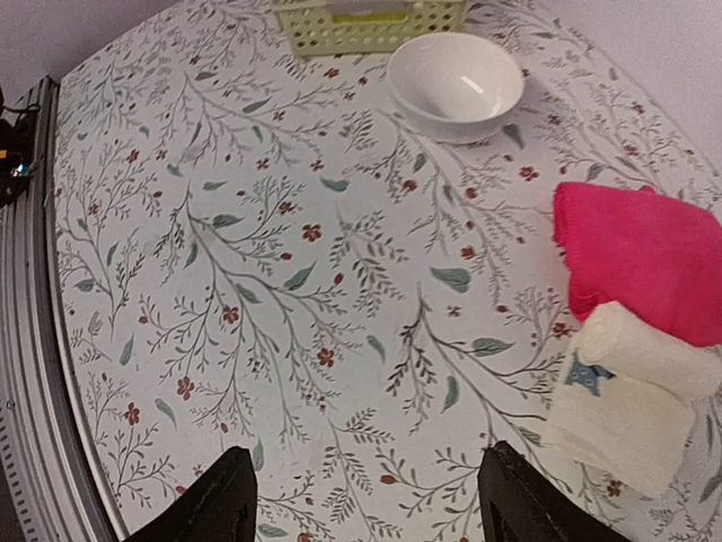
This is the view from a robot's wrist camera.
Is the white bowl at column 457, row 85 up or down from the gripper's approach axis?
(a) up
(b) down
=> (a) up
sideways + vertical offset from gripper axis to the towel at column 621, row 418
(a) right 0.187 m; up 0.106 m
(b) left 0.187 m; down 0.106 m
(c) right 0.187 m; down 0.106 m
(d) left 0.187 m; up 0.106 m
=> (c) right 0.187 m; down 0.106 m
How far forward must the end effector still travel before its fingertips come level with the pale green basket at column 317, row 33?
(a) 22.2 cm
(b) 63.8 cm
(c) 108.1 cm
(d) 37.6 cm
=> (d) 37.6 cm
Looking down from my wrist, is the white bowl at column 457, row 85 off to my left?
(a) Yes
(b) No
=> (b) No
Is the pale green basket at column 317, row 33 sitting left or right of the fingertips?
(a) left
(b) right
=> (a) left
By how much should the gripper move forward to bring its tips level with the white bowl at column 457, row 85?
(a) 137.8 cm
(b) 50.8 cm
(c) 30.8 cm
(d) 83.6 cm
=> (c) 30.8 cm
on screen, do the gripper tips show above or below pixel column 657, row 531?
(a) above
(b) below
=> (a) above
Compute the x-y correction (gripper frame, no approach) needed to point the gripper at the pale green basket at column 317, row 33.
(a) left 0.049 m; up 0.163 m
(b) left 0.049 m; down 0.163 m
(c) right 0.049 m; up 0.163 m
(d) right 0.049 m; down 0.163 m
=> (a) left 0.049 m; up 0.163 m
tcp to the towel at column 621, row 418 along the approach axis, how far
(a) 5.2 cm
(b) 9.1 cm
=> (b) 9.1 cm
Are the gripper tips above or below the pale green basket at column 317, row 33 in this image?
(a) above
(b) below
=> (b) below
